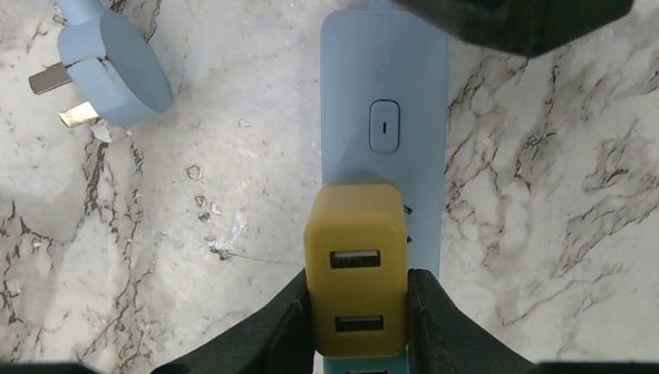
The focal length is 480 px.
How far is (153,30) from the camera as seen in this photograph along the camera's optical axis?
19.3 centimetres

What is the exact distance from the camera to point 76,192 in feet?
0.68

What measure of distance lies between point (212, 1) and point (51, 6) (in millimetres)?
57

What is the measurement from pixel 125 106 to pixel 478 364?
142 millimetres

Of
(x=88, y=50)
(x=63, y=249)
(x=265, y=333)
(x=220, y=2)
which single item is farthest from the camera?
(x=63, y=249)

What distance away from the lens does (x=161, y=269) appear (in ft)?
0.70

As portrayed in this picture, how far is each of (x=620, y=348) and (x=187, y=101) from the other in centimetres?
22.5

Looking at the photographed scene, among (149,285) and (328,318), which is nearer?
(328,318)

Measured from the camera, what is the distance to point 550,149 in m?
0.20

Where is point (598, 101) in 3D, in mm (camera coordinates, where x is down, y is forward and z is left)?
(-36, 191, -112)

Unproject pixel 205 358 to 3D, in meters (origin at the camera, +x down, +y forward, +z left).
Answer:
(0.028, 0.080, 0.020)

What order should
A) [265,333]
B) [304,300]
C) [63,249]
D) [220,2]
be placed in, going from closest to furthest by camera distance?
1. [265,333]
2. [304,300]
3. [220,2]
4. [63,249]

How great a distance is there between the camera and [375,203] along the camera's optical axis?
0.13 metres

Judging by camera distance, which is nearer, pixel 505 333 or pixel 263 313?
pixel 263 313

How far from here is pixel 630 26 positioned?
18.5cm

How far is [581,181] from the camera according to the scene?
0.20m

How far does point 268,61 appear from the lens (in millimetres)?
194

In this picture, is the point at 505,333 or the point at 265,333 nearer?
the point at 265,333

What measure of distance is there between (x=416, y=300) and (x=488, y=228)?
10.5 centimetres

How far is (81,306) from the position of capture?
218 millimetres

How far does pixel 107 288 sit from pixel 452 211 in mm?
151

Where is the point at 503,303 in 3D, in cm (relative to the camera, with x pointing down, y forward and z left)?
(5.3, 21.1, -8.0)

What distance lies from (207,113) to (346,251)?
105 millimetres
